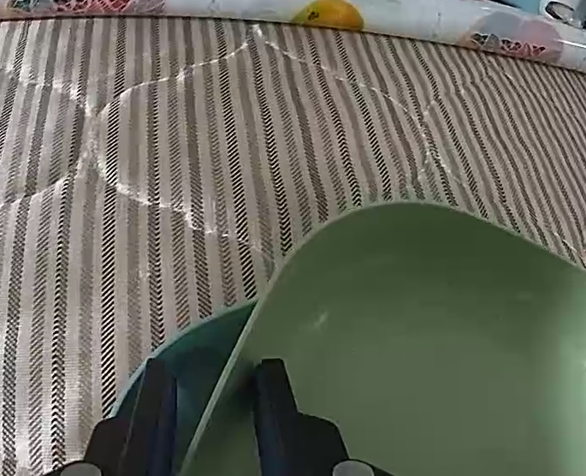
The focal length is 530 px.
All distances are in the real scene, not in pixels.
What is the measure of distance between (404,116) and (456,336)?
5.07 inches

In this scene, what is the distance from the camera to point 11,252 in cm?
16.4

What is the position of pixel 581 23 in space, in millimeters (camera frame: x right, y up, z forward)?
(228, 161, 337)

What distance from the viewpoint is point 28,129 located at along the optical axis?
191 mm

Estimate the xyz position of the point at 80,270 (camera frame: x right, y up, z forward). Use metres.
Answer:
(-0.072, -0.011, 0.168)

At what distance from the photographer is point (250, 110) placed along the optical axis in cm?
22.3

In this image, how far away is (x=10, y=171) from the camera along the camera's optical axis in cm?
17.9

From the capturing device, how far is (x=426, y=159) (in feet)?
0.777

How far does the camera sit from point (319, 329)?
0.455 feet

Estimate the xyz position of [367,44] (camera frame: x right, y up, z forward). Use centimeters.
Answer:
(4.2, 10.4, 27.0)

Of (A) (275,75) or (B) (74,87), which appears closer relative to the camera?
(B) (74,87)

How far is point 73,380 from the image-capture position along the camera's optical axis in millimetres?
149

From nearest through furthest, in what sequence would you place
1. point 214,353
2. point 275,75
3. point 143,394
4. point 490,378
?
point 143,394
point 214,353
point 490,378
point 275,75

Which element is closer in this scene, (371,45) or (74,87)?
(74,87)

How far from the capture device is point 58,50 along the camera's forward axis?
216 millimetres

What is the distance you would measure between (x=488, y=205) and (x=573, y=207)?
0.061 metres

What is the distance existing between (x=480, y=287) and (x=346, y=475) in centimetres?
9.3

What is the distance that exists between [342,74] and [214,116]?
0.074m

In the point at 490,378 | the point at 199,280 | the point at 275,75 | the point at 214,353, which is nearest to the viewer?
the point at 214,353

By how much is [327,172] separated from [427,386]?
0.334ft

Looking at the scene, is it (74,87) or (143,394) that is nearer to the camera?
(143,394)

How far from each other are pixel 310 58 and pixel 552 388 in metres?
0.185

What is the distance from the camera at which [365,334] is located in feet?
0.472
